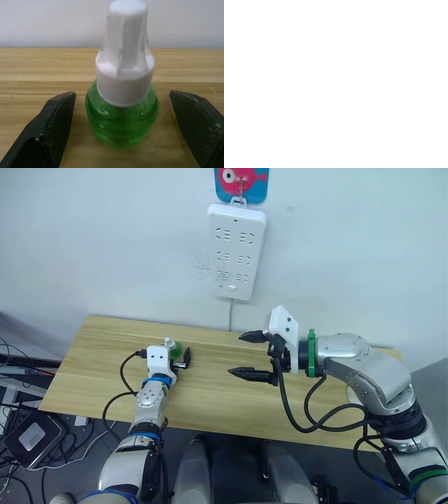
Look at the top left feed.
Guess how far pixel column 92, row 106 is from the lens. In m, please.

I'd say 0.073 m.

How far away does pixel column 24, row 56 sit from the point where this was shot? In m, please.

About 0.149 m from the camera.

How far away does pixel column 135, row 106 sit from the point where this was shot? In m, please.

0.071 m, roughly.

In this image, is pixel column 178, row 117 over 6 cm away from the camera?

yes

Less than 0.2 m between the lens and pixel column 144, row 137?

yes

